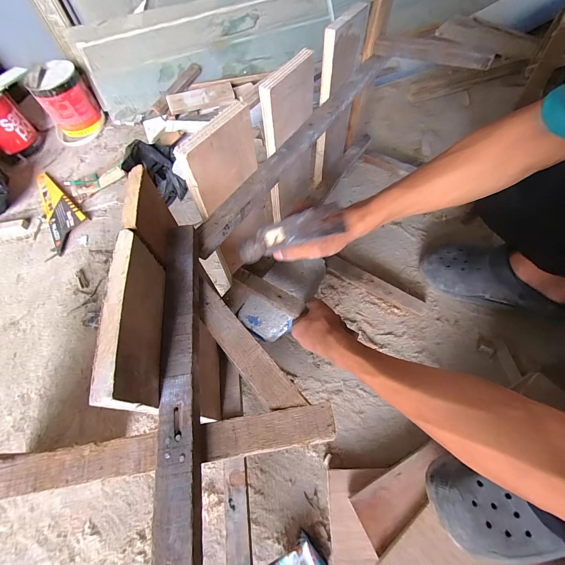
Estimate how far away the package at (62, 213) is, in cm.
77.1
